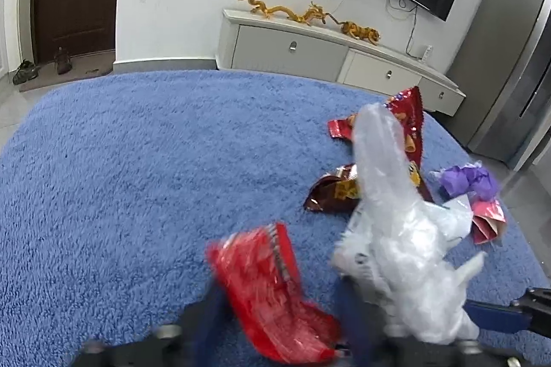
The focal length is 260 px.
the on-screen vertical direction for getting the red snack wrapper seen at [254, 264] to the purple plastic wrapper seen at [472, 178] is up
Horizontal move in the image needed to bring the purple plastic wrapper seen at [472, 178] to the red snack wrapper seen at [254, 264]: left.
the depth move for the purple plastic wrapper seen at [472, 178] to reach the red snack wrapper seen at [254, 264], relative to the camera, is closer
